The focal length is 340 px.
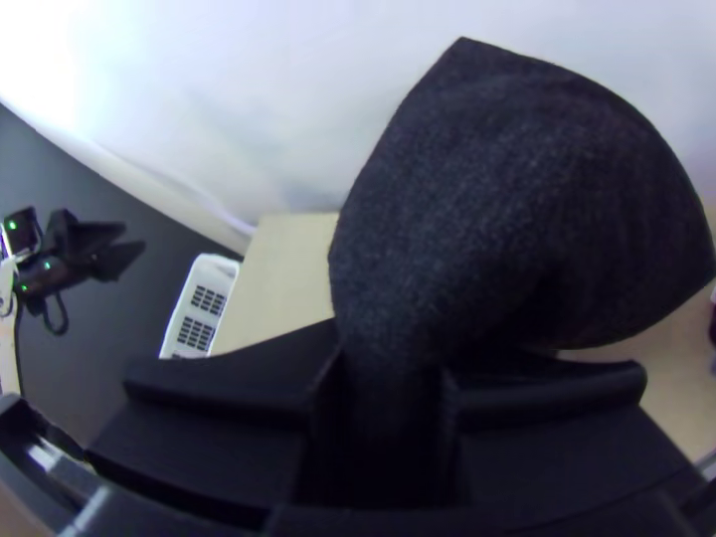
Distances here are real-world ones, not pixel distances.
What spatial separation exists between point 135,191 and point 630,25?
1.662m

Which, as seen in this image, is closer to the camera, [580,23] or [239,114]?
[580,23]

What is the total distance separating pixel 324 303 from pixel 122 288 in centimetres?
130.1

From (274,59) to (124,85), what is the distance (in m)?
0.407

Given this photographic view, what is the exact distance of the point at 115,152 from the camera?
35.34 inches

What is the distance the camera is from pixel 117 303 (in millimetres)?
1307

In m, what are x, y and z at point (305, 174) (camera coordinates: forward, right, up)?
(0.692, -0.111, 0.195)

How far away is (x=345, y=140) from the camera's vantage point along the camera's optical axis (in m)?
0.528

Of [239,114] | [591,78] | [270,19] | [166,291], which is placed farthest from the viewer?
[166,291]

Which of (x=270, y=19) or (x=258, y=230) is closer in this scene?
(x=270, y=19)

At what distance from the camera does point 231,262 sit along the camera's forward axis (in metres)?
0.924

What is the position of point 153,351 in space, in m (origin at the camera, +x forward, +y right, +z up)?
(1.415, -0.994, -0.428)

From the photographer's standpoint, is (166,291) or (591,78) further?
(166,291)

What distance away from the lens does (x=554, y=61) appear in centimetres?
24.3

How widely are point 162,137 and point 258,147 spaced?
31.1 cm

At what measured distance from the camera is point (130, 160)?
92.2 cm

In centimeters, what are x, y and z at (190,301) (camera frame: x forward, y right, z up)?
(111.8, -59.9, -13.2)

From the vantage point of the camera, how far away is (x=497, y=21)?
0.229 m

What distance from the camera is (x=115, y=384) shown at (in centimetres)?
126.3

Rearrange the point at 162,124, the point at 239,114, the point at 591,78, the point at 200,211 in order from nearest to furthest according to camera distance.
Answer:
1. the point at 591,78
2. the point at 239,114
3. the point at 162,124
4. the point at 200,211

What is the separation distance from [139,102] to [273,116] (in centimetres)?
35.6

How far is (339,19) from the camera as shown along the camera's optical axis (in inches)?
11.44

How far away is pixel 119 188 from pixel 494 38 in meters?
1.656
